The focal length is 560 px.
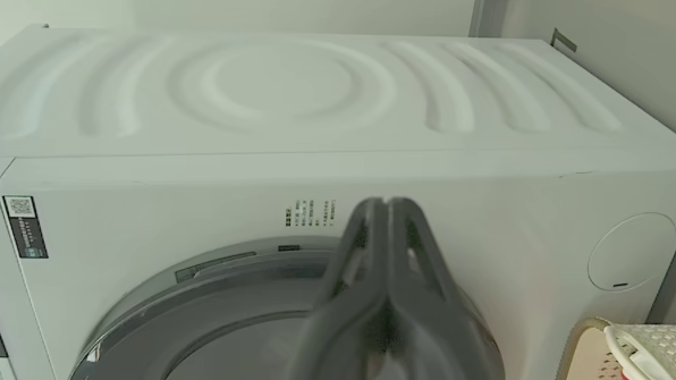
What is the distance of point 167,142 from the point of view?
541mm

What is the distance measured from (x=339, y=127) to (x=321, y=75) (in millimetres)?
141

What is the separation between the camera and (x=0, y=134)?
0.541 metres

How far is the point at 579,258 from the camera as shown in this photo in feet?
1.806

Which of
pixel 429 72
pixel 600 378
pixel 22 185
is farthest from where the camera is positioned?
pixel 429 72

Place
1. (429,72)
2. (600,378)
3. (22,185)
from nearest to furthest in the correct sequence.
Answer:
1. (22,185)
2. (600,378)
3. (429,72)

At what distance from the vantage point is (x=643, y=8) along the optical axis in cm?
70.2

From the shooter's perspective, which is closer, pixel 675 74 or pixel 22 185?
pixel 22 185

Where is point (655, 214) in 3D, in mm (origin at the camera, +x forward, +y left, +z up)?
(532, -312, -24)

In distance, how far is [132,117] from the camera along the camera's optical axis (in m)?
0.579

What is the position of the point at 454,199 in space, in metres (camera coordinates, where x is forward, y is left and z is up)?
(0.508, -0.106, -0.008)

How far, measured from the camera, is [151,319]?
501 mm

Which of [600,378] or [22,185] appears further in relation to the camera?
[600,378]

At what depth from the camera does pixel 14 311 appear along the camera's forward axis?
0.533 metres

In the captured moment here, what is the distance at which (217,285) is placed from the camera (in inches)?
19.50

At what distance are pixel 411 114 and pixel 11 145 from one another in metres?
0.395

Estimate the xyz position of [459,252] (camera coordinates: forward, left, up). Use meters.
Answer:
(0.535, -0.118, -0.061)

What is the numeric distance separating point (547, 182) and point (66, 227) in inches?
16.93

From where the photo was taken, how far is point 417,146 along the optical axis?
55.6cm

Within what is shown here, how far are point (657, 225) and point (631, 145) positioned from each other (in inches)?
3.33

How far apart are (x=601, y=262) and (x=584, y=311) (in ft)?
0.219

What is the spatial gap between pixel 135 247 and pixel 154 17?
595 millimetres
